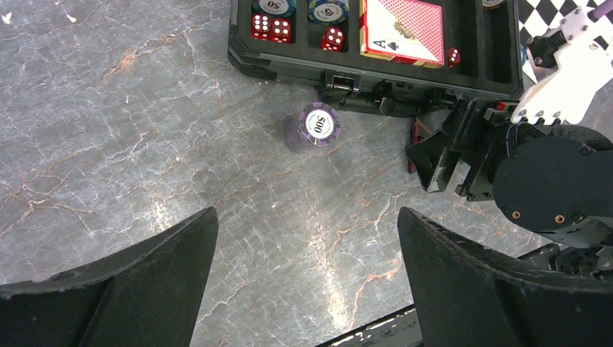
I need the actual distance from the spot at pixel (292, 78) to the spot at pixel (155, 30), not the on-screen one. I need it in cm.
14.2cm
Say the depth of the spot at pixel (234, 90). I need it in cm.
32.6cm
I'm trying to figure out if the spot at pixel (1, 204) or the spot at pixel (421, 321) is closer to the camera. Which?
the spot at pixel (421, 321)
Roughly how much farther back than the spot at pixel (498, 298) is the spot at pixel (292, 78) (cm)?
24.3cm
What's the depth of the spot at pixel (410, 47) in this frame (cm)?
30.6cm
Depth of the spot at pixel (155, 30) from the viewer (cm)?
30.6cm
